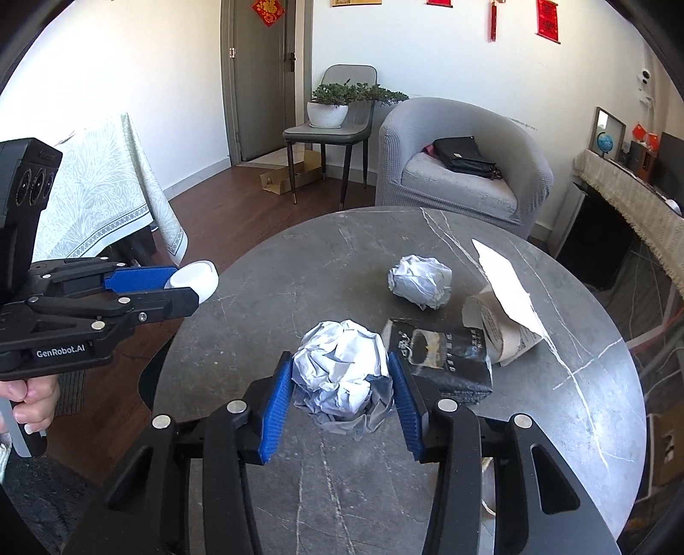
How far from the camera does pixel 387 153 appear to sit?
34.92 inches

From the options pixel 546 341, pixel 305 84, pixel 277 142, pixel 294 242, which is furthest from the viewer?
pixel 277 142

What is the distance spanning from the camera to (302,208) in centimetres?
141.2

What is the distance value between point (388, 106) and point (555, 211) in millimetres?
1192

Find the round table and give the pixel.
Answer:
(576, 427)

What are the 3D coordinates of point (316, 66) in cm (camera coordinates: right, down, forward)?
(-16.4, -143.1, 124.0)

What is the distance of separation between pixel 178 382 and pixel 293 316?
0.106m

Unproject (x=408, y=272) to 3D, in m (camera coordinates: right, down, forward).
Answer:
(0.050, -0.012, 0.192)

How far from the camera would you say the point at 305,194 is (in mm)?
1548

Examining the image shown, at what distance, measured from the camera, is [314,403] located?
0.331 feet

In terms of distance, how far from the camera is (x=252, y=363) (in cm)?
17.3

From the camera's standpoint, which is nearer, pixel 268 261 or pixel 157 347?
pixel 268 261

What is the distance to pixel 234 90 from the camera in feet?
5.371

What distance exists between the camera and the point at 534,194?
2.391 feet

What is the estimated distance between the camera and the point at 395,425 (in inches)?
5.67

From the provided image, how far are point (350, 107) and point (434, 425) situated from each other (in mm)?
1575

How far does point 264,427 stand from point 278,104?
9.369ft

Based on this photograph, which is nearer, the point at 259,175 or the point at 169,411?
the point at 169,411
